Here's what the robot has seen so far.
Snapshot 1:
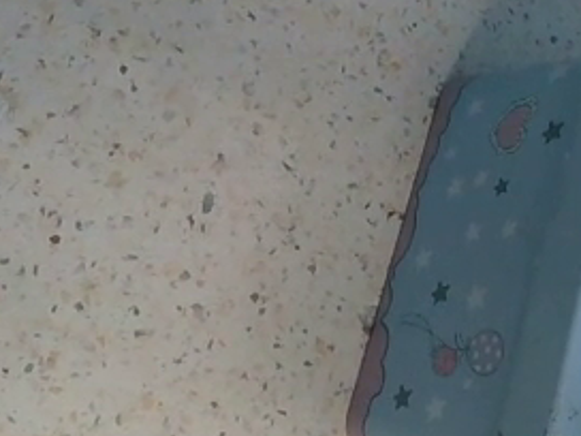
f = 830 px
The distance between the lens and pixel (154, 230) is 8.5 in.
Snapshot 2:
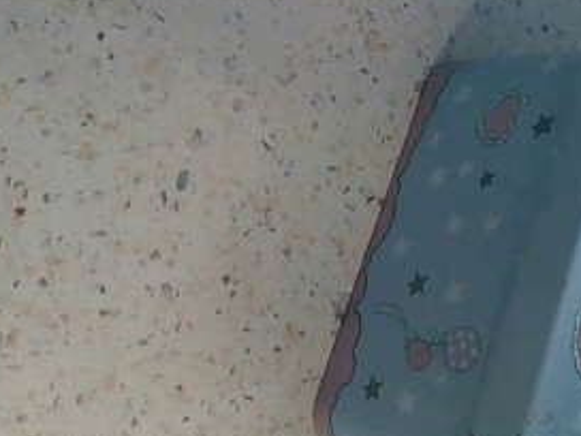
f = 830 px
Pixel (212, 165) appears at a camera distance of 8.6 in.
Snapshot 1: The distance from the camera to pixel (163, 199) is 8.6 in.
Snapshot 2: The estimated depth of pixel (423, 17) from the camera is 10.0 in.
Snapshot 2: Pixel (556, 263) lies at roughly 7.5 in from the camera.
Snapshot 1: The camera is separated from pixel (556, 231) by 8.0 in.
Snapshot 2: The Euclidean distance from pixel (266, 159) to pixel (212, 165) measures 0.6 in.
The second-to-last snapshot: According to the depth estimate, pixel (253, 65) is 9.1 in from the camera.
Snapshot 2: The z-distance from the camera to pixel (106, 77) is 7.9 in.
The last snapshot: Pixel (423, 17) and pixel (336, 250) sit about 3.1 in from each other.
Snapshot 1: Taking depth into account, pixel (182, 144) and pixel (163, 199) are 0.6 in apart.
